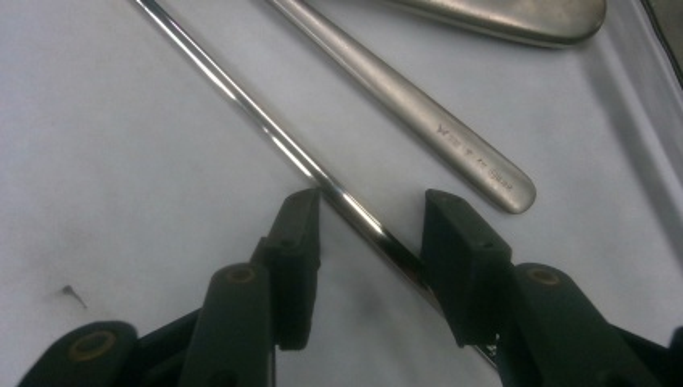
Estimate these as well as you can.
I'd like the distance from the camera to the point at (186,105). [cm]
~11cm
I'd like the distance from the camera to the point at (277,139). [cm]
~11cm
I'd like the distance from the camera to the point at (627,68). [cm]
~11cm
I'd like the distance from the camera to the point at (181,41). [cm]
~10cm
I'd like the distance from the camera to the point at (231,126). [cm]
~11cm
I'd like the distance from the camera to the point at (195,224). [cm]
~11cm
